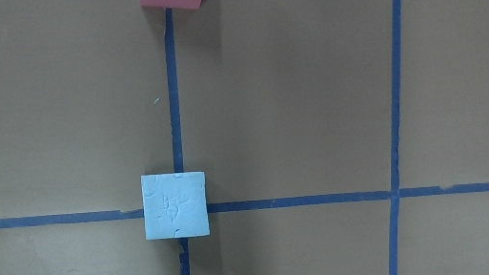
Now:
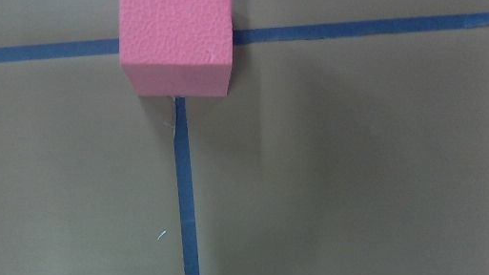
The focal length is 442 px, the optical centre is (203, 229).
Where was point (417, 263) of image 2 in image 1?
[315, 123]
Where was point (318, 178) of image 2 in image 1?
[256, 66]
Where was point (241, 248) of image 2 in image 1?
[207, 111]
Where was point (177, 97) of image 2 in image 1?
[167, 8]
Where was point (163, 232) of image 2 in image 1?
[157, 99]
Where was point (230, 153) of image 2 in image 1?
[200, 47]
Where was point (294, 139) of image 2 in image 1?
[241, 40]
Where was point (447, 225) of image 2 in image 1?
[334, 100]
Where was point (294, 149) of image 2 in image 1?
[241, 46]
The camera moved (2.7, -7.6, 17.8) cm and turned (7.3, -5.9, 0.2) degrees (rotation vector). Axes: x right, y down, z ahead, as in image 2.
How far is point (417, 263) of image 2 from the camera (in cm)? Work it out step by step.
Match in image 1: (315, 123)
Lens distortion: small
Without the rotation = (315, 123) rotated by (-7.3, 5.9, -0.2) degrees = (362, 178)
Parallax in y = 178 − 263 = -85 px
Pixels from centre = 178 − 229 = -51 px
Depth = (focal length × move down − pixels from centre × move ahead) / parallax = (442 × (-7.6) − (-51) × 17.8) / (-85) = (-3359.2 − (-907.8)) / (-85) = -2451.4 / (-85) = 28.8 cm
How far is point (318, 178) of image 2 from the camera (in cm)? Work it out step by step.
Match in image 1: (256, 66)
Lens distortion: small
Without the rotation = (256, 66) rotated by (-7.3, 5.9, -0.2) degrees = (300, 125)
Parallax in y = 125 − 178 = -53 px
Pixels from centre = 125 − 229 = -104 px
Depth = (focal length × move down − pixels from centre × move ahead) / parallax = (442 × (-7.6) − (-104) × 17.8) / (-53) = (-3359.2 − (-1851.2)) / (-53) = -1508 / (-53) = 28.5 cm
